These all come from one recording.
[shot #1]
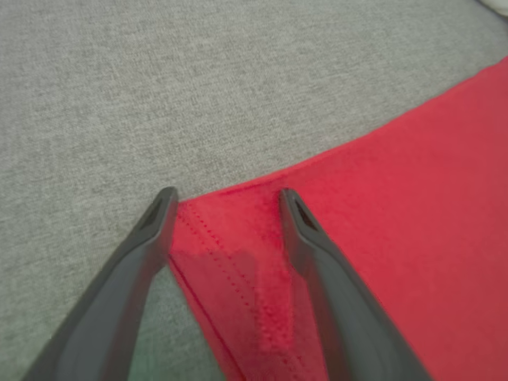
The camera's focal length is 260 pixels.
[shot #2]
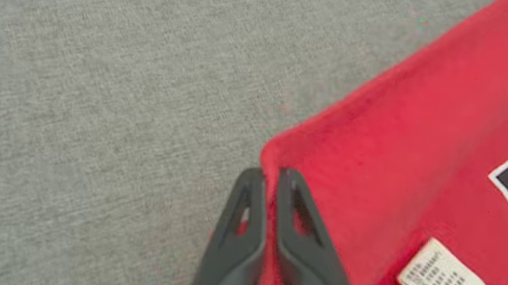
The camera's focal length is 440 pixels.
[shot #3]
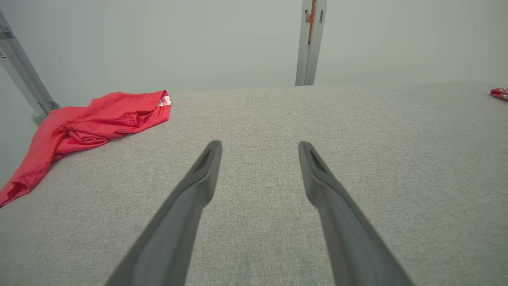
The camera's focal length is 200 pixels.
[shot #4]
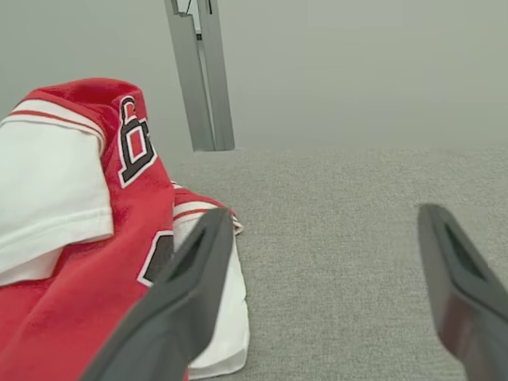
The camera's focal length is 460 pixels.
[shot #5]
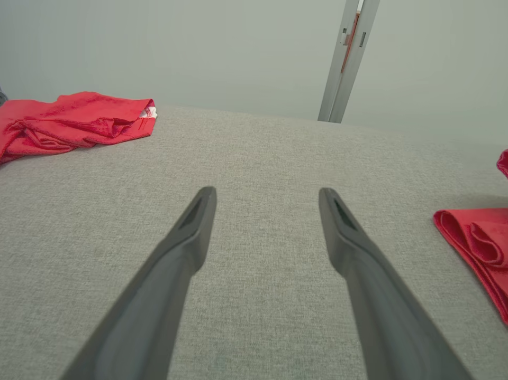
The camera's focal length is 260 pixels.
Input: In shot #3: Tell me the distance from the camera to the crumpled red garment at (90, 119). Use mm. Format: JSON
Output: {"estimate_mm": 296}
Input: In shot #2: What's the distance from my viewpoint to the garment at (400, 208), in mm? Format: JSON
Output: {"estimate_mm": 146}
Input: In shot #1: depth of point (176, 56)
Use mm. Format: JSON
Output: {"estimate_mm": 113}
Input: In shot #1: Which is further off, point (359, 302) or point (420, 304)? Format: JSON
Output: {"estimate": "point (420, 304)"}
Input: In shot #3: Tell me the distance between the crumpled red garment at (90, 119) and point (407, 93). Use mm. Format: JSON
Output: {"estimate_mm": 593}
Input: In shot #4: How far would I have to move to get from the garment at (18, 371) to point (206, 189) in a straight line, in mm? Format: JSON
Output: {"estimate_mm": 233}
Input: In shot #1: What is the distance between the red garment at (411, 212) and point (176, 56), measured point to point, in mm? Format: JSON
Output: {"estimate_mm": 123}
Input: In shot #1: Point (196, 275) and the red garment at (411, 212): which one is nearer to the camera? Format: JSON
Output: {"estimate": "point (196, 275)"}
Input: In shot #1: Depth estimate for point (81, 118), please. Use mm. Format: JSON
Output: {"estimate_mm": 94}
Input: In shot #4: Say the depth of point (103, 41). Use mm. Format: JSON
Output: {"estimate_mm": 765}
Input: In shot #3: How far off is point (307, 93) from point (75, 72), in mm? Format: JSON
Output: {"estimate_mm": 837}
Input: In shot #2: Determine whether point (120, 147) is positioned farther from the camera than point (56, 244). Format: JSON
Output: {"estimate": true}
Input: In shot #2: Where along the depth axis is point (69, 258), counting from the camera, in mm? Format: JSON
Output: {"estimate_mm": 137}
